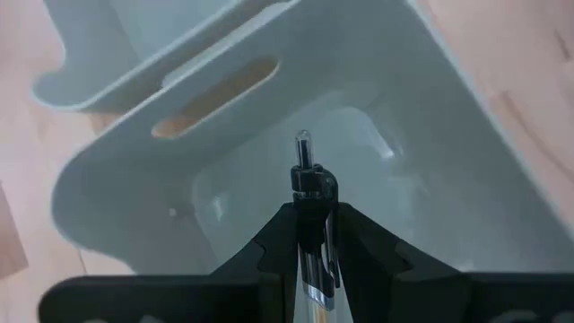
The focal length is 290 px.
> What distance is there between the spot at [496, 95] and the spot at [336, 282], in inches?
5.0 inches.
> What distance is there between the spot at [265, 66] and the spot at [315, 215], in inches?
2.3 inches.
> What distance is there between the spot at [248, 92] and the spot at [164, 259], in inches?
3.4 inches.
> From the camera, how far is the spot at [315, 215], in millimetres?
96 millimetres.
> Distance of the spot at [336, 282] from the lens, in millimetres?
100 millimetres.
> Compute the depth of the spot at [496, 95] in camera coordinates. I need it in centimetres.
14.7 centimetres.
